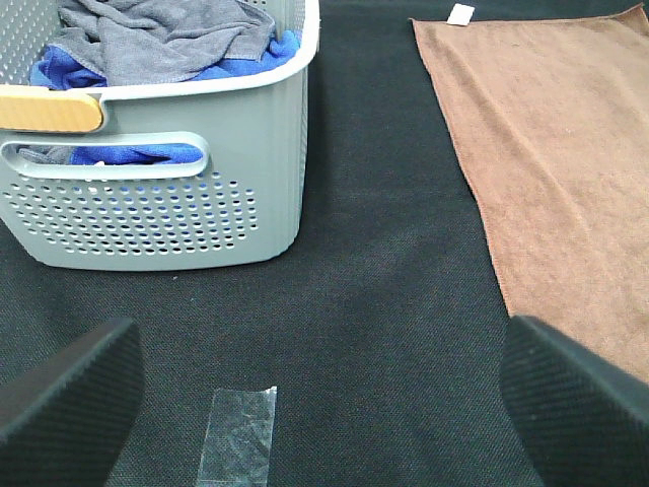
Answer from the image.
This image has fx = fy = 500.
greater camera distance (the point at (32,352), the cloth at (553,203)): The cloth at (553,203).
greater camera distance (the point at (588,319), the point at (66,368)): The point at (588,319).
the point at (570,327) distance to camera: 39.7 centimetres.
